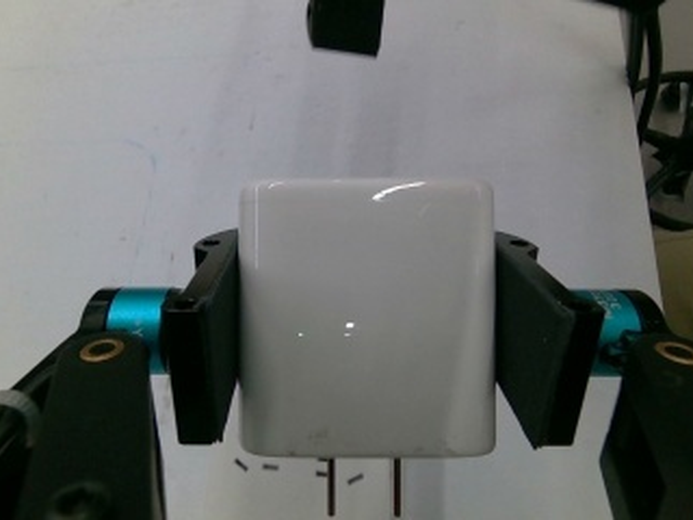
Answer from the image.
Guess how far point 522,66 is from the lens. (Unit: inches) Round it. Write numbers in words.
Twelve inches.
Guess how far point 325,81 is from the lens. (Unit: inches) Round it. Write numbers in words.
Thirteen inches.
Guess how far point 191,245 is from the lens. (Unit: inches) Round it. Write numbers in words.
Twelve inches.
